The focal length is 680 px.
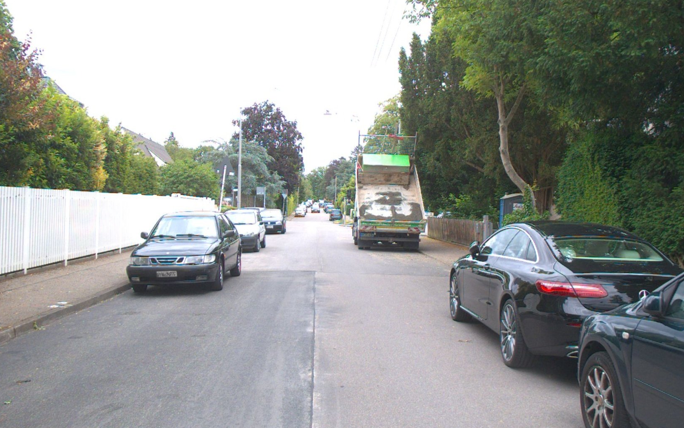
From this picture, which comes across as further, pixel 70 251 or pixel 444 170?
pixel 444 170

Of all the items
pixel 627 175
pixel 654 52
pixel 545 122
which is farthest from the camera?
pixel 545 122

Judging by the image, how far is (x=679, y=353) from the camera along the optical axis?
3.75 meters

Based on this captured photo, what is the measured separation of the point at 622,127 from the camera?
15.1 metres

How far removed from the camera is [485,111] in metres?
27.8

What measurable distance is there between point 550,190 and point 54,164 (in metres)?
18.4

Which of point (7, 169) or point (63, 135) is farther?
point (63, 135)

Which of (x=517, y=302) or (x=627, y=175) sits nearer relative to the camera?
(x=517, y=302)

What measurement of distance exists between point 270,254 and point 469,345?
14869 mm

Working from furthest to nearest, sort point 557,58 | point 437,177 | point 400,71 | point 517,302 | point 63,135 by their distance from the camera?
point 437,177
point 400,71
point 63,135
point 557,58
point 517,302

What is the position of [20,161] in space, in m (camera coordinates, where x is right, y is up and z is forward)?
(-6.17, 0.96, 12.88)

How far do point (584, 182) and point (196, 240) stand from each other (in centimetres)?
814

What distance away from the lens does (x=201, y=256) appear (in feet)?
39.7

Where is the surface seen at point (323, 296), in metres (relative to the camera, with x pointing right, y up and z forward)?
(-0.32, -1.39, 12.04)

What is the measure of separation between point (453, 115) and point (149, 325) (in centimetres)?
1733

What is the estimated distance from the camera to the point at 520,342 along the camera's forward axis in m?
6.76

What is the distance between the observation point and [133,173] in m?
22.3

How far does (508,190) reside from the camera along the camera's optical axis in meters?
25.9

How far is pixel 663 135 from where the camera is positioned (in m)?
11.8

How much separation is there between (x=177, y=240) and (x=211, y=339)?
5.08 metres

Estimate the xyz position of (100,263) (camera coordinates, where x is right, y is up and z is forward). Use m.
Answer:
(-5.87, -1.15, 16.38)

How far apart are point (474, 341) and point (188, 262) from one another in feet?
19.0

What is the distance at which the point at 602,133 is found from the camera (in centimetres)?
1509
